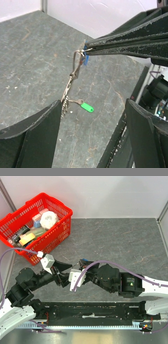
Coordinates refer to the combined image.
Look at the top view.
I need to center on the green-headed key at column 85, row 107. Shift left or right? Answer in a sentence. Relative to the gripper, the green-headed key at column 85, row 107 is on the left.
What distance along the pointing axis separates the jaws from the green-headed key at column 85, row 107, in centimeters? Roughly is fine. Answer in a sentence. Moving straight along its axis, the tool tip reaches the level of the green-headed key at column 85, row 107 after 19 cm.
